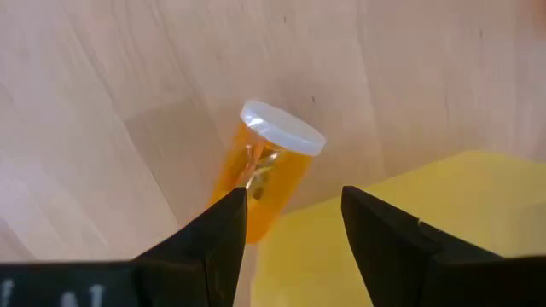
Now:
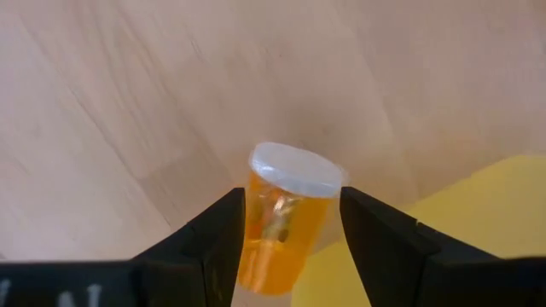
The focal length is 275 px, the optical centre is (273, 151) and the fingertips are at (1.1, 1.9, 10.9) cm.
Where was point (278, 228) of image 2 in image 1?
[255, 186]
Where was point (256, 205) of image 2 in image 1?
[241, 155]
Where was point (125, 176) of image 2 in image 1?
[112, 114]
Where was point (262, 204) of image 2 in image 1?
[247, 154]
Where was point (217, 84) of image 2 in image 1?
[219, 38]
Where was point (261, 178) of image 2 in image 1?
[249, 128]
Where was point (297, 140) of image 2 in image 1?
[285, 104]
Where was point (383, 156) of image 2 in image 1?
[360, 134]
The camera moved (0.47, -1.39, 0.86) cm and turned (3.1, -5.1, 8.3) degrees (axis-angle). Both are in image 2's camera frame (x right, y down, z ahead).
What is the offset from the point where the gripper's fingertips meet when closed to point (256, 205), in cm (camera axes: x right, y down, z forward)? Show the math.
Match in image 1: (241, 155)
Lens distortion: small
Without the rotation = (241, 155) rotated by (-3.1, 5.1, -8.3) degrees = (267, 173)
Disparity in y = 173 − 205 = -32 px
Pixels from centre = 173 − 151 = 22 px
Depth = (focal length × move down − pixels from centre × move ahead) ÷ disparity = (275 × (-1.39) − 22 × 0.86) ÷ (-32) = (-382.25 − 18.92) ÷ (-32) = -401.17 ÷ (-32) = 12.5 cm
Right of the camera = (x − centre x) × depth ÷ focal length = (256 − 273) × 12.5 ÷ 275 = -0.8 cm
Down from the camera = (y − centre y) × depth ÷ focal length = (205 − 151) × 12.5 ÷ 275 = 2.5 cm
From the fingertips = (right, down, depth) − fingertips = (-0.8, 2.5, 12.5) − (1.1, 1.9, 10.9) = (-1.9, 0.6, 1.6) cm
If I closed now, would that point be between the fingertips? maybe
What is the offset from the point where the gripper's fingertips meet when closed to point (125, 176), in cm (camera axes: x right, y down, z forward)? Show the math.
Match in image 1: (112, 114)
Lens distortion: small
Without the rotation = (112, 114) rotated by (-3.1, 5.1, -8.3) degrees = (141, 151)
Disparity in y = 151 − 176 = -25 px
Pixels from centre = 151 − 151 = 0 px
Depth = (focal length × move down − pixels from centre × move ahead) ÷ disparity = (275 × (-1.39) − 0 × 0.86) ÷ (-25) = (-382.25 − 0) ÷ (-25) = -382.25 ÷ (-25) = 15.3 cm
Right of the camera = (x − centre x) × depth ÷ focal length = (125 − 273) × 15.3 ÷ 275 = -8.2 cm
Down from the camera = (y − centre y) × depth ÷ focal length = (176 − 151) × 15.3 ÷ 275 = 1.4 cm
From the fingertips = (right, down, depth) − fingertips = (-8.2, 1.4, 15.3) − (1.1, 1.9, 10.9) = (-9.3, -0.5, 4.4) cm
If I closed now, would that point be between the fingertips? no
